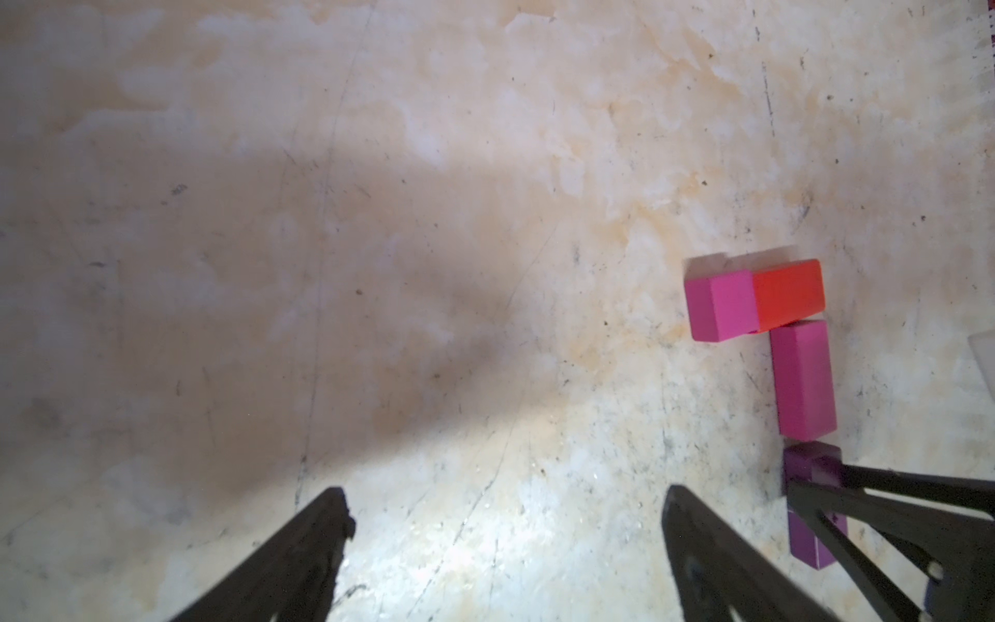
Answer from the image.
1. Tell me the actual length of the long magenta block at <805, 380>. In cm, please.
It's 6.3 cm long.
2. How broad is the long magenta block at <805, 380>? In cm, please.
About 3.1 cm, judging by the image.
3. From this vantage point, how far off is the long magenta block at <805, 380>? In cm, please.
It's roughly 19.2 cm from the lens.
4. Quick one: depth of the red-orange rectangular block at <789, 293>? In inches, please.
The camera is 7.4 in from the red-orange rectangular block at <789, 293>.
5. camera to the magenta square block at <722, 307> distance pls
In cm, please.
It's 16.9 cm away.
